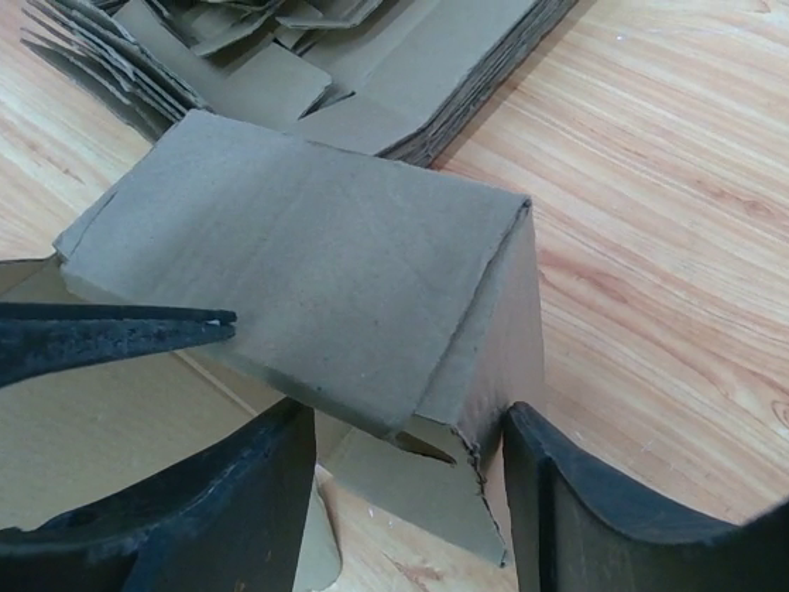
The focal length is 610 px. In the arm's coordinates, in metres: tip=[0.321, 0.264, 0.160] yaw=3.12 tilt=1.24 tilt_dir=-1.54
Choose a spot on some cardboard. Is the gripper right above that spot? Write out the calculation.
Cardboard: pixel (35, 448)
Where the gripper would land: (407, 408)
Gap right in the picture ≈ -0.101 m
Gap up in the picture ≈ -0.007 m
Picture right, in the arm's axes = (cos(yaw), sin(yaw)) = (cos(3.12), sin(3.12)) = (-1.000, 0.022)
Picture up, in the arm's axes = (-sin(yaw), cos(yaw)) = (-0.022, -1.000)
Move = gap right × picture right + gap up × picture up = -0.101 × (-1.000, 0.022) + (-0.007) × (-0.022, -1.000) = (0.101, 0.005) m
New position = tip + move = (0.321, 0.264) + (0.101, 0.005) = (0.422, 0.269) m
Length of the move = √(0.101² + 0.005²) = 0.101 m
Lined up (within 0.02 m)? 0.101 ≥ 0.02, so no
